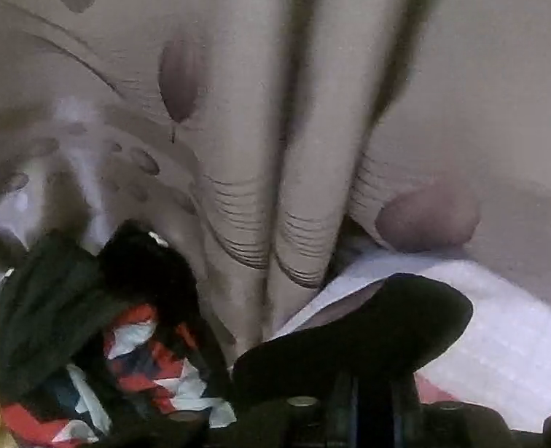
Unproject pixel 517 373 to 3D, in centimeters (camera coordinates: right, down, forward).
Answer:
(12.4, 7.8, 25.6)

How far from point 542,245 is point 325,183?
0.138m

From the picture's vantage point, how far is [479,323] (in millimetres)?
283

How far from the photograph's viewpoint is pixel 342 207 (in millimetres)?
312

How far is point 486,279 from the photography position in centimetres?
31.5

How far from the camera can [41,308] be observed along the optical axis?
0.498m

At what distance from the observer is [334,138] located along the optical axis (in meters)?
0.287

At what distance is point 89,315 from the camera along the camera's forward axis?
1.623 ft

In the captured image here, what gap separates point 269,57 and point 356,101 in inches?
2.11

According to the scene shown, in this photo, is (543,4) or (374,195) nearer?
(543,4)

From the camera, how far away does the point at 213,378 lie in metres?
0.535

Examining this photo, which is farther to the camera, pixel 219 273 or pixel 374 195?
pixel 219 273

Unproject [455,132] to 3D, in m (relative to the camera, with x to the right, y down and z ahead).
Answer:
(0.094, -0.049, 0.276)

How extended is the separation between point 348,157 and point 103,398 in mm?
366

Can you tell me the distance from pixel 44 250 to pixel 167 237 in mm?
136

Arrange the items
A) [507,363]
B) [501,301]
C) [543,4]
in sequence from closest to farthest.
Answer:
[543,4], [507,363], [501,301]

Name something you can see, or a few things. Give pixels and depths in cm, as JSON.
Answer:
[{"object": "beige curtain", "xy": [458, 21], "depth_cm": 23.5}]

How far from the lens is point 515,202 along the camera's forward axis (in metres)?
0.292
